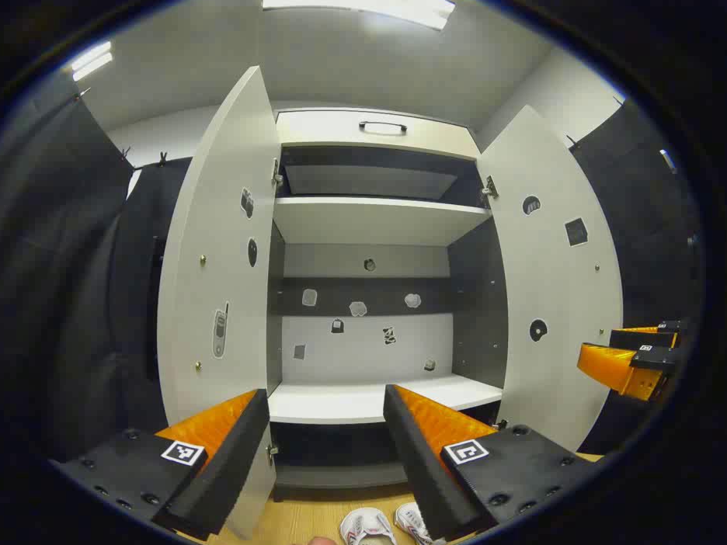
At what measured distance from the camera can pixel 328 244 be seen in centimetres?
67.7

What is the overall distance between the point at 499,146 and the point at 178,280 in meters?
0.619

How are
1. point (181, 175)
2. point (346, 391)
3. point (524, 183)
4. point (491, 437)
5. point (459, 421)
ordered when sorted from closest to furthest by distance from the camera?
1. point (491, 437)
2. point (459, 421)
3. point (524, 183)
4. point (346, 391)
5. point (181, 175)

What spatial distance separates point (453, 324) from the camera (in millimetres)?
696

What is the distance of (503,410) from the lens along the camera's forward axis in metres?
0.383

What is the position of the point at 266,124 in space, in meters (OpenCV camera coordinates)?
(-0.159, -0.301, 0.342)

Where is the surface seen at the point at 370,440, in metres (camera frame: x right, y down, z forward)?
(0.040, 0.527, 0.544)

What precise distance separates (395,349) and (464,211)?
45.5 cm

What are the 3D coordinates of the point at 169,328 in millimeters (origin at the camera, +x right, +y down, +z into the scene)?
(-120, 40, 118)

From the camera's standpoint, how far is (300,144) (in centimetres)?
50.7

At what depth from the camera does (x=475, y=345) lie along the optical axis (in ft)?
1.849

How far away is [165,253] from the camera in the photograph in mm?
132

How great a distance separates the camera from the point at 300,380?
2.037 ft

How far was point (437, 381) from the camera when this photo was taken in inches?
23.02

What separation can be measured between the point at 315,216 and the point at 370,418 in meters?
0.474

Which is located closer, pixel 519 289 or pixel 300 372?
pixel 519 289

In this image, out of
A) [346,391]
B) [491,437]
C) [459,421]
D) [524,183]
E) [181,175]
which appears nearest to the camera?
[491,437]

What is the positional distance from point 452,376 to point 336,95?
211.6cm

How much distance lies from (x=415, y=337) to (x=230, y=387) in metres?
0.572

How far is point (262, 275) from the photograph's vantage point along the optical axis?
0.367 metres

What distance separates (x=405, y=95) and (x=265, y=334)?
2.137 meters

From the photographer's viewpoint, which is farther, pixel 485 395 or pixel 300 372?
pixel 300 372

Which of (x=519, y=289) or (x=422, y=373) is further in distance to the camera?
(x=422, y=373)
